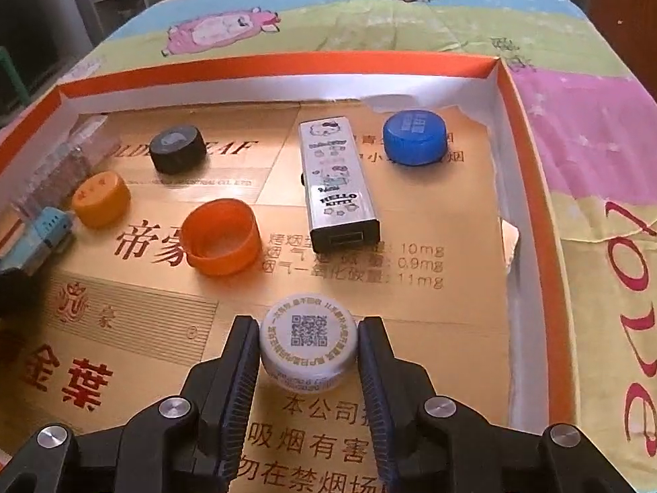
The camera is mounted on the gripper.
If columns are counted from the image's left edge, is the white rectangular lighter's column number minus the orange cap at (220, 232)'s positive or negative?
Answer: positive
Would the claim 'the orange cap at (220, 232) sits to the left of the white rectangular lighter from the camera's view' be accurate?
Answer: yes
